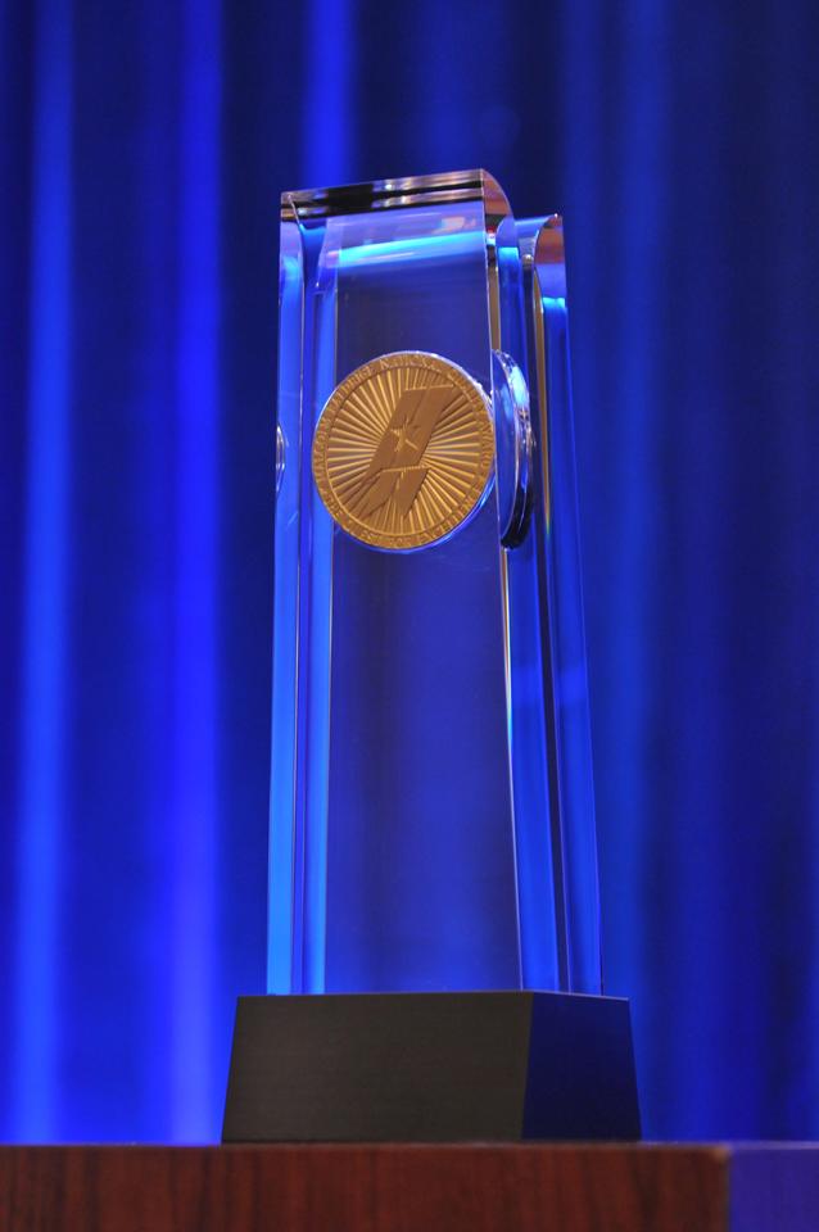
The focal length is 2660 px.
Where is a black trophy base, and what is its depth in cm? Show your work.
Location: (434, 1069)
Endpoints: (230, 1069), (630, 1065)
Apparent span = sqrt((630 - 230)^2 + (1069 - 1065)^2) = 400 px
Real span ≈ 13.5 cm
Distance from the camera = focal length * real span / apparent span = 2660 * 13.5 / 400 = 89.8 cm
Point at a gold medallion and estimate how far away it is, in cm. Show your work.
Location: (403, 451)
Endpoints: (372, 546), (437, 356)
Apparent span = sqrt((437 - 372)^2 + (546 - 356)^2) = 201 px
Real span ≈ 7.3 cm
Distance from the camera = focal length * real span / apparent span = 2660 * 7.3 / 201 = 96.6 cm
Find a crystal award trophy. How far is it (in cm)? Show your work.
Location: (425, 688)
Endpoints: (417, 180), (433, 1135)
Apparent span = sqrt((433 - 417)^2 + (1135 - 180)^2) = 955 px
Real span ≈ 34.4 cm
Distance from the camera = focal length * real span / apparent span = 2660 * 34.4 / 955 = 95.8 cm
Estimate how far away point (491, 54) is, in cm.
120.9
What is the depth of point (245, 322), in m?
1.243
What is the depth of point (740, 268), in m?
1.162
